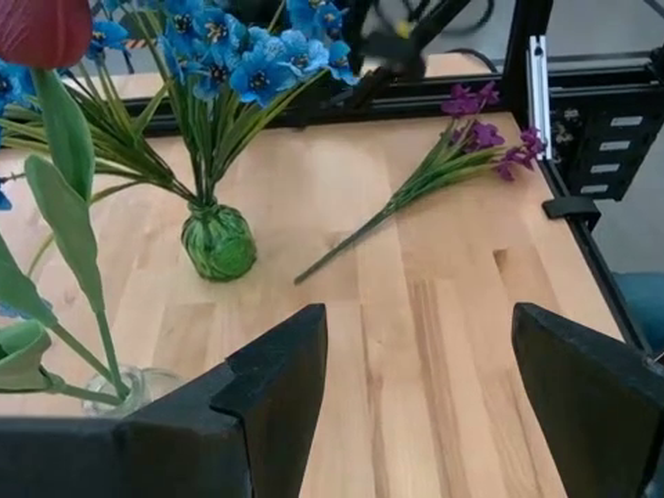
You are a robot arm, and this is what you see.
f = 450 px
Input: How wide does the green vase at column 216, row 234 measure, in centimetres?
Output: The green vase at column 216, row 234: about 6.3 cm.
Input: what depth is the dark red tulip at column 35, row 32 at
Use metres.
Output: 0.141 m.
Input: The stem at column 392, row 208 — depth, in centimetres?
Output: 50.3 cm from the camera.
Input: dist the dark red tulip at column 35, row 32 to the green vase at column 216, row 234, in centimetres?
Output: Around 28.3 cm, point to point.
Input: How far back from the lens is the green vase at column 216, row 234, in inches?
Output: Depth: 16.4 in.
